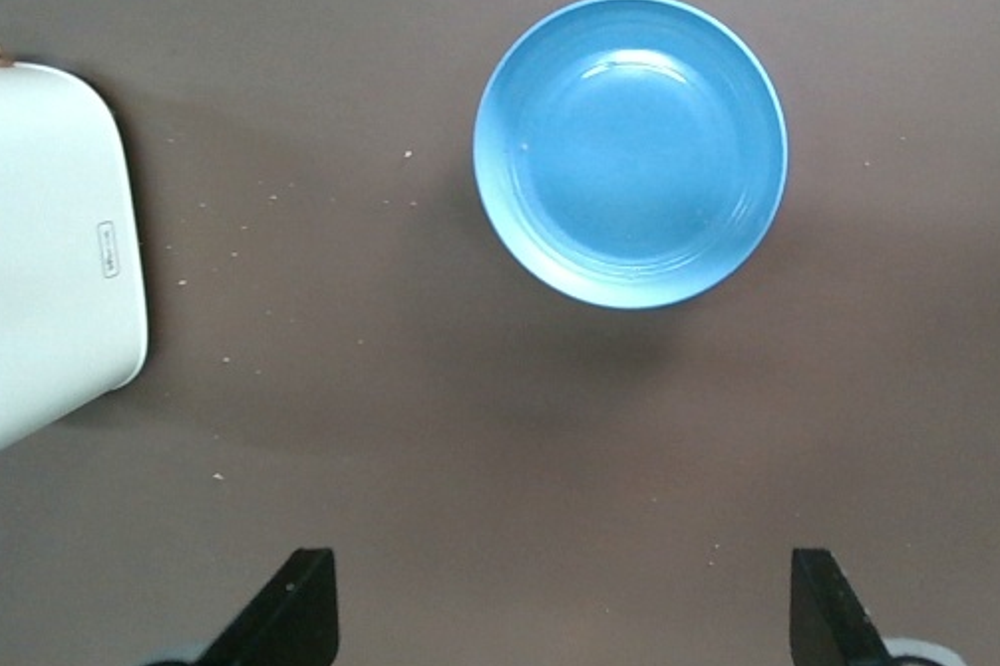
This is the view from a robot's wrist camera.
Taking x to grow rightward, would the offset dx = x_object - x_centre for the white toaster at (44, 255) be positive or negative?
Negative
After flipping this image so left swaps with right, is the white toaster at (44, 255) on the left or right?
Right
